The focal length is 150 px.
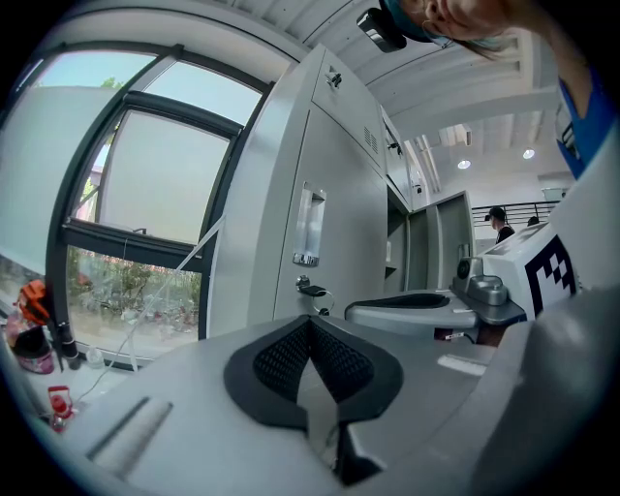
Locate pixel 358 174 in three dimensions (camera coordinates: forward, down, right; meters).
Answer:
(0.282, -0.149, 0.102)

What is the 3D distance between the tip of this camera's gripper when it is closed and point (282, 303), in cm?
6.8

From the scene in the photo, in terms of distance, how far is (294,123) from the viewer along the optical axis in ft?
0.60

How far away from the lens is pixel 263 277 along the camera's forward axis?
0.494 ft

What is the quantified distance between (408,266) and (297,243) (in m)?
0.54

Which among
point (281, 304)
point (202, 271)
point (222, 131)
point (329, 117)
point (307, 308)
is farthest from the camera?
point (222, 131)

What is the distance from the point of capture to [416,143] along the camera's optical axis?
353.9 centimetres

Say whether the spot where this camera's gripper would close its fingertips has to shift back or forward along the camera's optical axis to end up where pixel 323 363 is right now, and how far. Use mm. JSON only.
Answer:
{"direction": "back", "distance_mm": 27}

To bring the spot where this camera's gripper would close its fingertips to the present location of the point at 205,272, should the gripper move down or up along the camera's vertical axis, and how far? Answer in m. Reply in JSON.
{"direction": "down", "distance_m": 0.084}

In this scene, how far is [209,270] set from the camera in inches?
25.30

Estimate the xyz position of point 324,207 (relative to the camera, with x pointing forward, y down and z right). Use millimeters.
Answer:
(208, -55, 20)

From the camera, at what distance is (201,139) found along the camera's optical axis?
27.61 inches

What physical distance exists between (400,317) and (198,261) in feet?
2.75

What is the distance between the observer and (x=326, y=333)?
0.270 feet

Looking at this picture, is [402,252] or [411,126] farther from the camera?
[411,126]

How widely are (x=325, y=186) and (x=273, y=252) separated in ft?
0.42

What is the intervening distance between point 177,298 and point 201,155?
0.89 m

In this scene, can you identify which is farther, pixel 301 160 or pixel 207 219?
pixel 207 219

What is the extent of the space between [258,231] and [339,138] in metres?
0.25

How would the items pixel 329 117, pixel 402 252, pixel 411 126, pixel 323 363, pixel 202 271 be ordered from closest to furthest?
pixel 323 363, pixel 329 117, pixel 402 252, pixel 202 271, pixel 411 126

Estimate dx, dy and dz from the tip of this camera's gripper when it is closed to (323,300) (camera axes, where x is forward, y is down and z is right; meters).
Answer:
(0.093, 0.027, 0.010)

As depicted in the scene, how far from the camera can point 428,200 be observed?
17.492ft

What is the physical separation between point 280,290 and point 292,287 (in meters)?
0.02

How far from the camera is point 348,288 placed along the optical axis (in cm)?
24.1

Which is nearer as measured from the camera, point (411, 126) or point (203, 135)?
point (203, 135)

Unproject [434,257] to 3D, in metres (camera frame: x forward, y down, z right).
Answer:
(0.402, 0.039, 0.414)

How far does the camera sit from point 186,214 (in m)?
0.69
